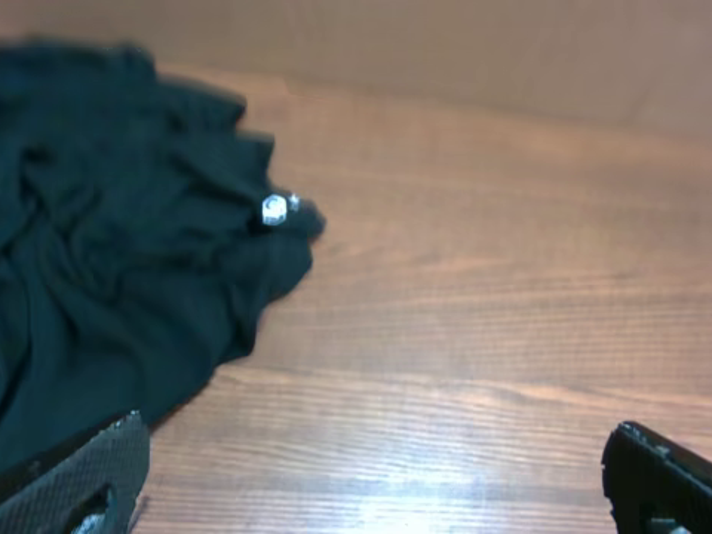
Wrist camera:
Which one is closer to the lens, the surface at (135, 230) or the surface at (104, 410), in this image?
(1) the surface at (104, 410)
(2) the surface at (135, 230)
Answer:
(1) the surface at (104, 410)
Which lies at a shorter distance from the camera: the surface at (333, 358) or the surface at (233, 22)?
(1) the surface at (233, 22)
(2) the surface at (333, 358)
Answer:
(2) the surface at (333, 358)
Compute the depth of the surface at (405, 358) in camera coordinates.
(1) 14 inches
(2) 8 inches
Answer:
(1) 14 inches
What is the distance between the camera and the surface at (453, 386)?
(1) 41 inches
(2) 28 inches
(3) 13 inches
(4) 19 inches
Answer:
(3) 13 inches
